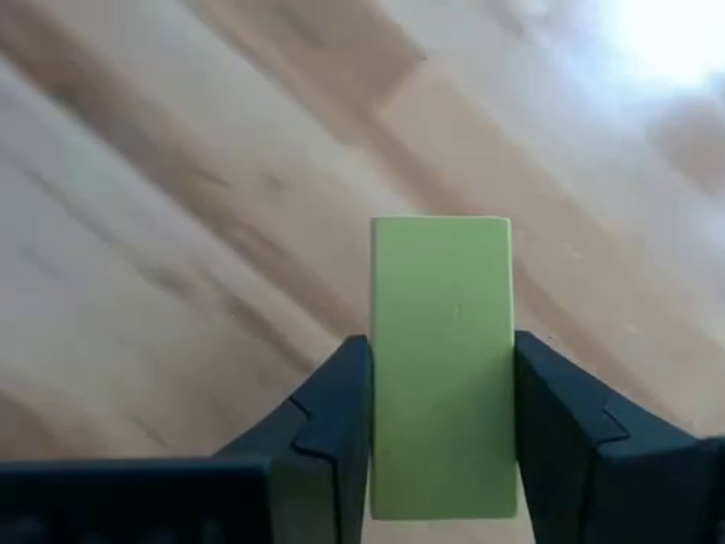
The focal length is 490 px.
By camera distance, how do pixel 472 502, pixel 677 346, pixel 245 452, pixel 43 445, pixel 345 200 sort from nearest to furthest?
1. pixel 245 452
2. pixel 472 502
3. pixel 43 445
4. pixel 345 200
5. pixel 677 346

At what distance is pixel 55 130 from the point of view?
0.126 meters

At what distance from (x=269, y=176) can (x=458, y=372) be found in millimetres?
77

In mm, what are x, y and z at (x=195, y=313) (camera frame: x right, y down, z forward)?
(-42, 11, 127)

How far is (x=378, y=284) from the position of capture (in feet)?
0.326

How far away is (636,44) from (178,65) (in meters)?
0.165

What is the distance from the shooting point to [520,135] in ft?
0.529

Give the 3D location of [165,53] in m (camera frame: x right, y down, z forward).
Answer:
(-0.053, -0.059, 0.135)

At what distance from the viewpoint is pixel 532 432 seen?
0.073m

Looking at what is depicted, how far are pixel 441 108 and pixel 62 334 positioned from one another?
12.2 centimetres

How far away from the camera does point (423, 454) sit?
0.089 metres

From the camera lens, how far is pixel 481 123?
158mm

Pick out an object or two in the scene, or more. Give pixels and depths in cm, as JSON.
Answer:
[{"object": "yellow-green block", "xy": [441, 363], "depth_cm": 9.4}]

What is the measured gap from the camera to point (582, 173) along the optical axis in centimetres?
16.6

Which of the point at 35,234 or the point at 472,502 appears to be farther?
the point at 35,234

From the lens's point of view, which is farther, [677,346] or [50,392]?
[677,346]

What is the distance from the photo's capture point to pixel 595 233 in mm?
163
